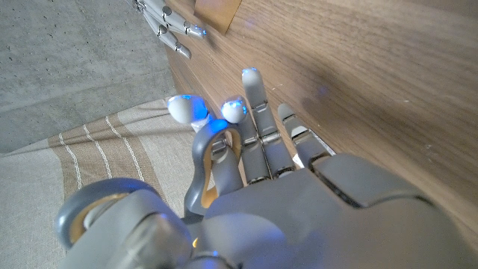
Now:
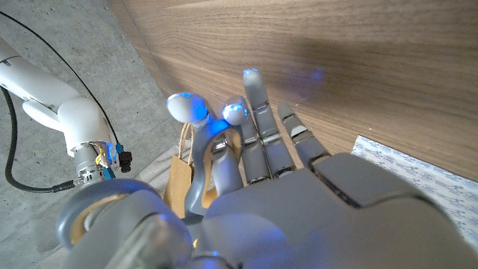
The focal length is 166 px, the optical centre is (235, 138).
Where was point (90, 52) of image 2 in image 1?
out of view
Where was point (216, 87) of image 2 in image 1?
[214, 50]
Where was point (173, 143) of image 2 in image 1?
[160, 97]
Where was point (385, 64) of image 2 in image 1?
[340, 71]
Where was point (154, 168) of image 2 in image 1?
[135, 113]
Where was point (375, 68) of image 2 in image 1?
[333, 72]
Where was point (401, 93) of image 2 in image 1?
[344, 100]
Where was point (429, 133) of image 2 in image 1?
[353, 138]
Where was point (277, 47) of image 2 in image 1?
[271, 28]
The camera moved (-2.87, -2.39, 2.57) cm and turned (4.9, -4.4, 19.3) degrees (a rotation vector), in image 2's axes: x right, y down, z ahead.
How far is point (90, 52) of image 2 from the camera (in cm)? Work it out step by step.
Same point in image 1: out of view, so can't triangulate
Depth ≈ 65.1 cm
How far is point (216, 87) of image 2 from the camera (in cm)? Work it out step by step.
Same point in image 1: (214, 50)
Lens distortion: small, but non-square pixels can throw off triangulation
Depth ≈ 36.7 cm
